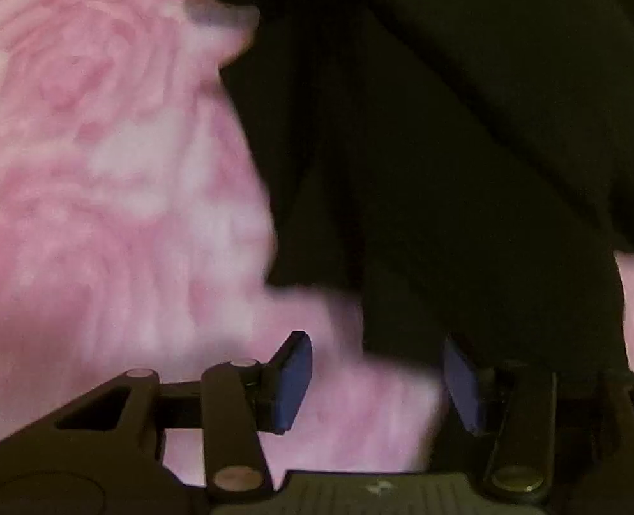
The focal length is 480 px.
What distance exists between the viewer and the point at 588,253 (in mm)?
213

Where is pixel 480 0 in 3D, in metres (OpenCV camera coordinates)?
(0.079, -0.128, 0.202)

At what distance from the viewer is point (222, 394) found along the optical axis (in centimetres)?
9.1

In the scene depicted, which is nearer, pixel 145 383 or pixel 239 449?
pixel 239 449

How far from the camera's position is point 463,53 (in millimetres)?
200

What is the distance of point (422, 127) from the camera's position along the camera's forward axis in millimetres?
216

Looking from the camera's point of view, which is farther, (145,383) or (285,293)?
(285,293)

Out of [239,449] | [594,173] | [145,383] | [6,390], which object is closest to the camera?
[239,449]

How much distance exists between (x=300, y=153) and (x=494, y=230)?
102 mm

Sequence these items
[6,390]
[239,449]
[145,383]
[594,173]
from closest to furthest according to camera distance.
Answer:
[239,449] → [145,383] → [6,390] → [594,173]

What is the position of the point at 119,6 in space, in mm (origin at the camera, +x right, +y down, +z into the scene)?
(-113, -134, 221)

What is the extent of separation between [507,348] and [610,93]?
14.7cm

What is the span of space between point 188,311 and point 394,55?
0.511 ft

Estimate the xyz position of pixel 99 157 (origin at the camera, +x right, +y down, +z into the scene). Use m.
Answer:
(-0.104, -0.045, 0.205)

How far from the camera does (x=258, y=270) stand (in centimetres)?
21.5

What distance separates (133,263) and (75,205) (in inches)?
1.55

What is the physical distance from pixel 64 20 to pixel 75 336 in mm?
166

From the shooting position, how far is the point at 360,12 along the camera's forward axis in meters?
0.225

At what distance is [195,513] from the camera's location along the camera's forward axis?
0.187 ft

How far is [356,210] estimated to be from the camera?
22.7cm

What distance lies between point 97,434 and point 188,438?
0.417ft

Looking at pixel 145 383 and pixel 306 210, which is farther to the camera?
pixel 306 210

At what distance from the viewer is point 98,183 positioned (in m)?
0.203
